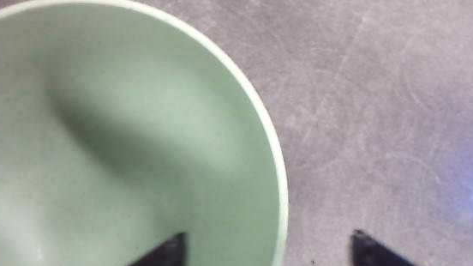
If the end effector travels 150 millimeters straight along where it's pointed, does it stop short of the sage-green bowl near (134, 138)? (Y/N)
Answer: N
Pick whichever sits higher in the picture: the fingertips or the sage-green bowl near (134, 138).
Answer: the sage-green bowl near (134, 138)
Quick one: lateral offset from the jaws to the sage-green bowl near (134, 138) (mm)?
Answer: left 79
